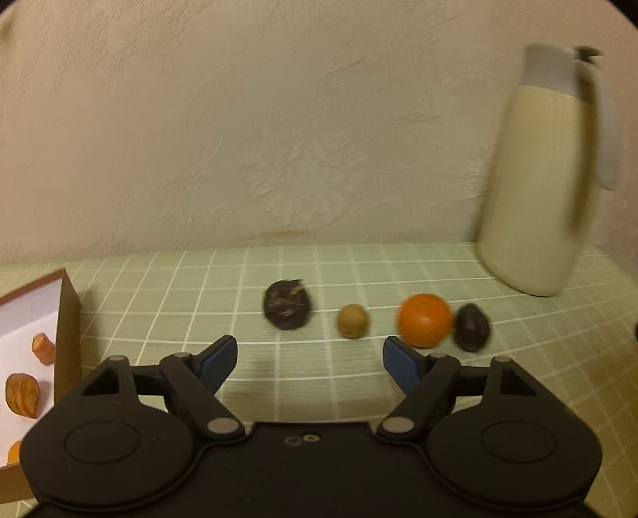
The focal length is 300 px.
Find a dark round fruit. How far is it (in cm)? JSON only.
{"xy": [286, 301], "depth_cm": 22.6}
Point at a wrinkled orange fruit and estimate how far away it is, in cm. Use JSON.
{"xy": [426, 319], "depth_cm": 19.8}
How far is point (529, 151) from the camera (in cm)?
20.8
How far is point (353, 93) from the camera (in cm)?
26.9
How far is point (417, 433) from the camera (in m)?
0.057
